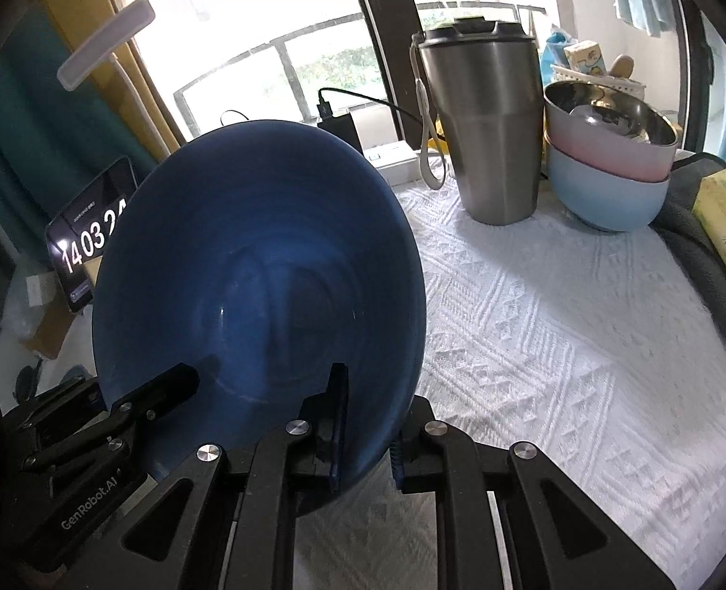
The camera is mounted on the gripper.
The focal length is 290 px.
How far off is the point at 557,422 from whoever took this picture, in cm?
11.4 cm
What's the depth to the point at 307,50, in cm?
125.3 cm
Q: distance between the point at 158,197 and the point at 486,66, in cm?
20.2 cm
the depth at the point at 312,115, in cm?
157.6 cm
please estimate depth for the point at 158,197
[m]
0.120 m
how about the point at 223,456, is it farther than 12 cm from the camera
No
